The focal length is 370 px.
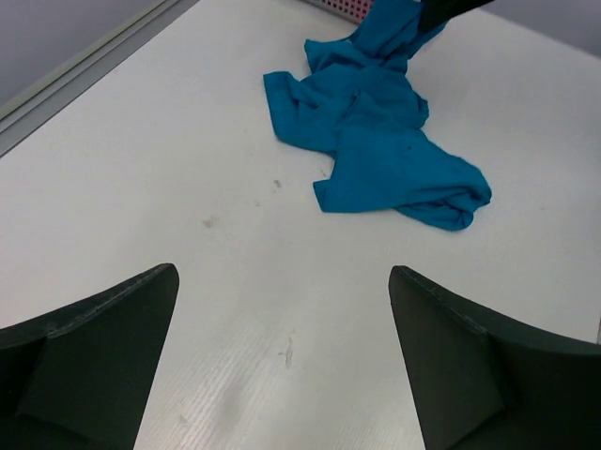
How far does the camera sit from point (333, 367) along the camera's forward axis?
36.1 centimetres

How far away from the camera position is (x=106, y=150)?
1.475 feet

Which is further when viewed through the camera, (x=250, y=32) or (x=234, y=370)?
(x=250, y=32)

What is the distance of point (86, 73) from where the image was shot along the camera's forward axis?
0.497 m

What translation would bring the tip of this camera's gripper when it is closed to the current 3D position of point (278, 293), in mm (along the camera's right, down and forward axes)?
(-14, 50, 240)

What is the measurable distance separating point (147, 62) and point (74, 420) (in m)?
0.550

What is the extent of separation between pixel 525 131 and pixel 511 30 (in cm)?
23.7

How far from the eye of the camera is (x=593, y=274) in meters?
0.436

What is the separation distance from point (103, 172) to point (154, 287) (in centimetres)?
36.9

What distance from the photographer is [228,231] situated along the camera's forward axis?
0.417m

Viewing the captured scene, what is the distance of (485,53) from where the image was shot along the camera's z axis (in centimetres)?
60.3

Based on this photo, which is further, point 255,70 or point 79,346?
point 255,70

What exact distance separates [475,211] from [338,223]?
0.179 meters

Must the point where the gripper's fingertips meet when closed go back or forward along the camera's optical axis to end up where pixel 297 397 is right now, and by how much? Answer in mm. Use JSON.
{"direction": "forward", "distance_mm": 198}

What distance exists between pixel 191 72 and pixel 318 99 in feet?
0.650

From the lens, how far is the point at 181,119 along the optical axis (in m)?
0.482

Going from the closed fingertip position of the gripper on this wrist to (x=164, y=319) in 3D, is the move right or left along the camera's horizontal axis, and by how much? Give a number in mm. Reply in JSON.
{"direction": "left", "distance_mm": 44}

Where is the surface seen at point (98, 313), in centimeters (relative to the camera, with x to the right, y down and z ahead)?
(-5.1, 2.1, 9.3)

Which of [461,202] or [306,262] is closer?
[306,262]

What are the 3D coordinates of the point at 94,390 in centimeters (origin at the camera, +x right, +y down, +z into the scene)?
(-5.0, 3.9, 9.0)

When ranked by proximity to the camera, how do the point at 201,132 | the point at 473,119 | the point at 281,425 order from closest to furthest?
the point at 281,425 → the point at 201,132 → the point at 473,119

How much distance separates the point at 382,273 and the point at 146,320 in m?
0.326

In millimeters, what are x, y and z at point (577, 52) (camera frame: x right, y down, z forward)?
(484, -308, 625)

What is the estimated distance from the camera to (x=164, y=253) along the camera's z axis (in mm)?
398

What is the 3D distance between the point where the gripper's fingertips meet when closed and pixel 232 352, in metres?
0.241

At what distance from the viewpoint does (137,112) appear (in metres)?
0.482

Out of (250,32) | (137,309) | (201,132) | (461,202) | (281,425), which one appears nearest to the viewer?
(137,309)
